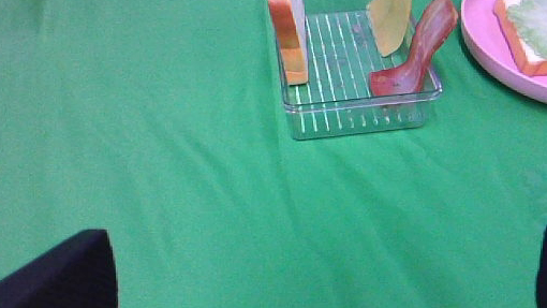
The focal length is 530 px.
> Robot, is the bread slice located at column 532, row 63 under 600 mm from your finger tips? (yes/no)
yes
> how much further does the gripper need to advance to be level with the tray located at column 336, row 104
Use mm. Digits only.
313
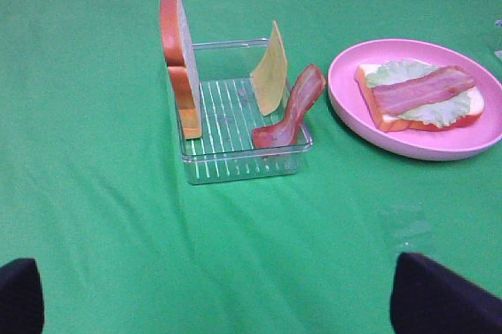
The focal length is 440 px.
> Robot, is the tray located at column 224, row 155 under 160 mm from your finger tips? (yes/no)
no
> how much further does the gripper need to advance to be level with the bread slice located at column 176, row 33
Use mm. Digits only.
328
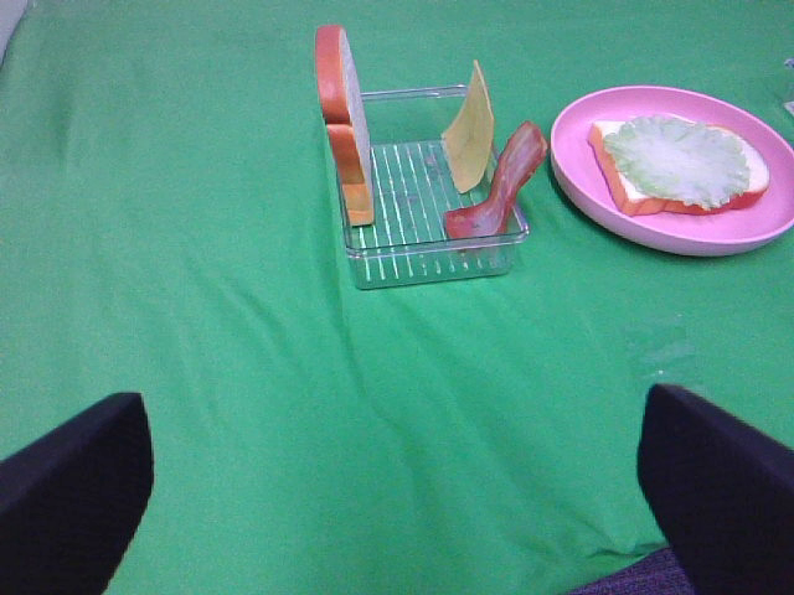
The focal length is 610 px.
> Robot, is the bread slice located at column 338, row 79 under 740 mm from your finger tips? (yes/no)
yes
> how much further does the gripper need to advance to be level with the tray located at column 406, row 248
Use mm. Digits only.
313
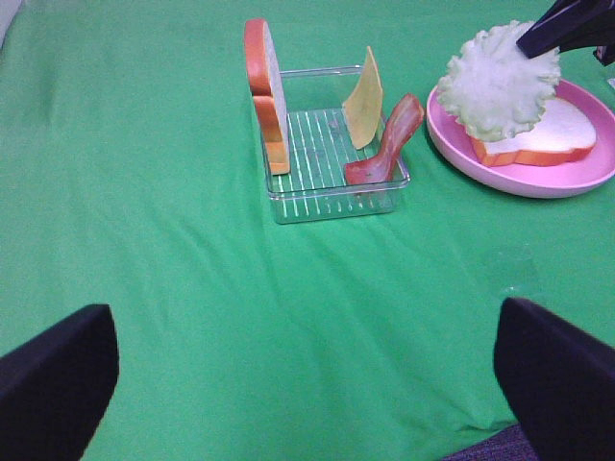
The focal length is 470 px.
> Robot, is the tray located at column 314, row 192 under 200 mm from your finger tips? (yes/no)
no
